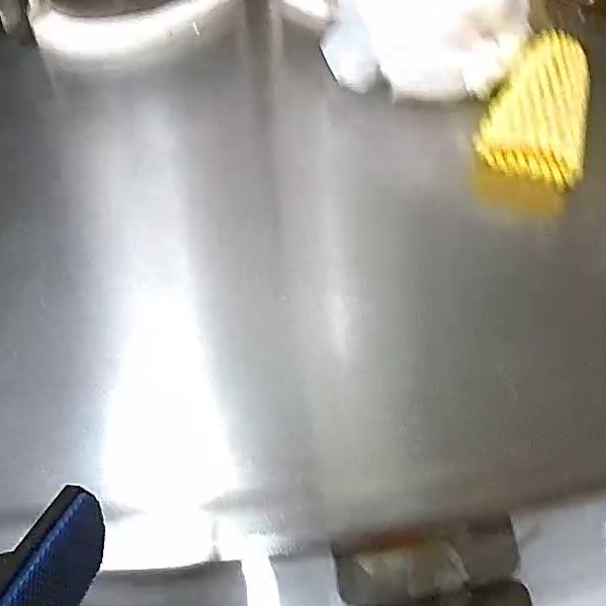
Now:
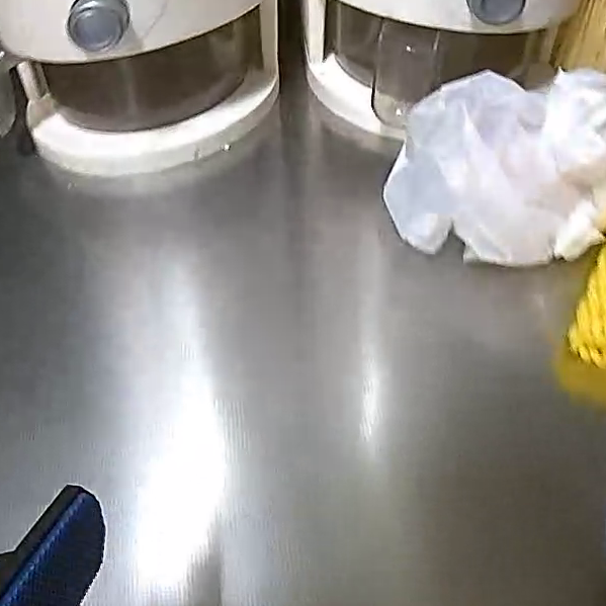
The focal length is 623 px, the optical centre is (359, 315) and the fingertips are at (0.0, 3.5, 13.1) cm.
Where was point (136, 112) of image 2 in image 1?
[120, 4]
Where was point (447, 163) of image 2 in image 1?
[369, 13]
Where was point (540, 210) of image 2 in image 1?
[449, 47]
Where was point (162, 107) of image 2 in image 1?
[143, 0]
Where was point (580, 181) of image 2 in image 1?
[480, 21]
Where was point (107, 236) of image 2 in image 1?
[96, 114]
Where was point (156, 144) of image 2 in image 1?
[137, 30]
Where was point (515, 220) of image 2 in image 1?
[428, 56]
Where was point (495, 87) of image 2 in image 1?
out of view
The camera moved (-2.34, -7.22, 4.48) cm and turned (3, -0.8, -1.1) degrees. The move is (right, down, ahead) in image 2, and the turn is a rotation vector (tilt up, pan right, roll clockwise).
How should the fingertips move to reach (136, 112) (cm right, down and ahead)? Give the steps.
In image 1: (120, 4)
Lens distortion: too large to triangulate
Depth ≈ 29.5 cm
Right of the camera ≈ -11.5 cm
Down from the camera ≈ -10.5 cm
From the fingertips = (right, down, depth) - fingertips = (-11.5, -10.5, 29.5) - (0.0, 3.5, 13.1) = (-11.5, -14.0, 16.4) cm
Between the fingers? no
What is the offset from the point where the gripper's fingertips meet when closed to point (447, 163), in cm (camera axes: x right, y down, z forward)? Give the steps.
In image 1: (369, 13)
Lens distortion: too large to triangulate
Depth ≈ 23.0 cm
Right of the camera ≈ 3.4 cm
Down from the camera ≈ -5.8 cm
From the fingertips = (right, down, depth) - fingertips = (3.4, -5.8, 23.0) - (0.0, 3.5, 13.1) = (3.4, -9.3, 9.9) cm
Between the fingers? no
